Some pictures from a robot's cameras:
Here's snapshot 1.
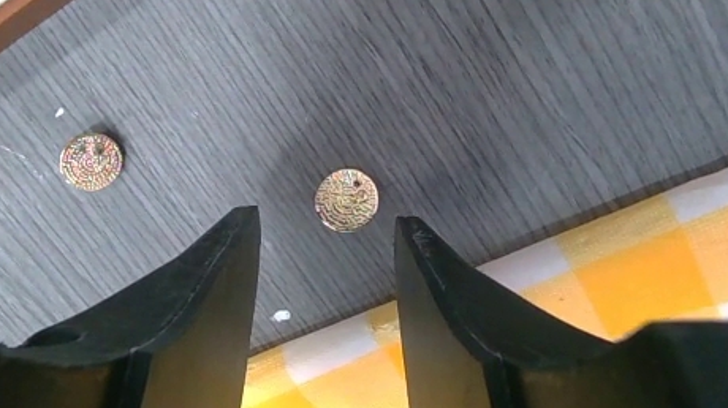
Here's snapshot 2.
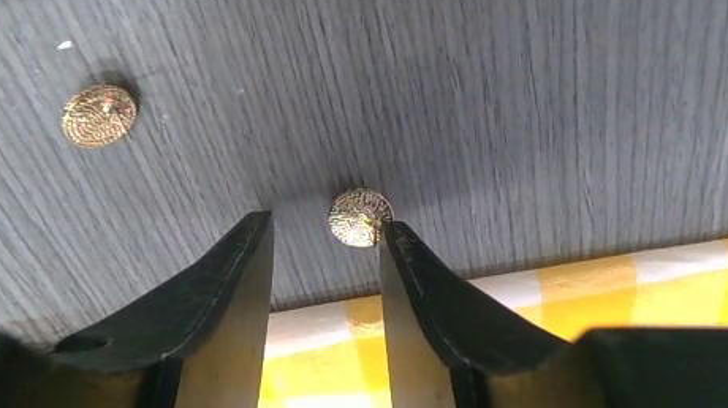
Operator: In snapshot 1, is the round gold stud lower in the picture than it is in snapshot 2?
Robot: Yes.
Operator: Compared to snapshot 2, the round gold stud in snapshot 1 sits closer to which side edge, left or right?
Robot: Right.
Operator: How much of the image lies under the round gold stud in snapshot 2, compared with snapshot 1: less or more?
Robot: More.
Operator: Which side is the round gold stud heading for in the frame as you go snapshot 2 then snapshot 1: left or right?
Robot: Right.
